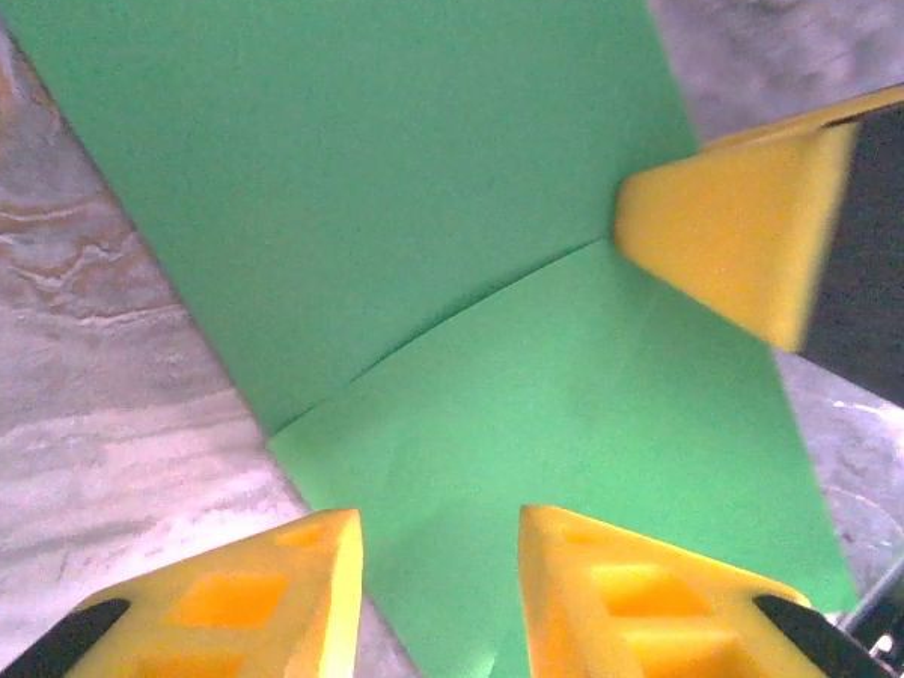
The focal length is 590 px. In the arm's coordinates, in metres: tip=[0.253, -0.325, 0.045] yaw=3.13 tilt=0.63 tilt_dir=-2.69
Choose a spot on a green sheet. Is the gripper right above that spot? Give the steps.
Green sheet: pixel (591, 392)
Going straight down, the gripper lands at: (352, 469)
Error right in the picture ≈ 0.065 m
Error up in the picture ≈ 0.006 m
Picture right, in the arm's axes = (cos(yaw), sin(yaw)) = (cos(3.13), sin(3.13)) = (-1.000, 0.012)
Picture up, in the arm's axes = (-sin(yaw), cos(yaw)) = (-0.012, -1.000)
Move = error right × picture right + error up × picture up = 0.065 × (-1.000, 0.012) + 0.006 × (-0.012, -1.000) = (-0.065, -0.005) m
Goal = tip + move = (0.253, -0.325) + (-0.065, -0.005) = (0.188, -0.330) m
Distance to move = √((-0.065)² + (-0.005)²) = 0.065 m
Lined up (within 0.02 m)? 0.065 ≥ 0.02, so no
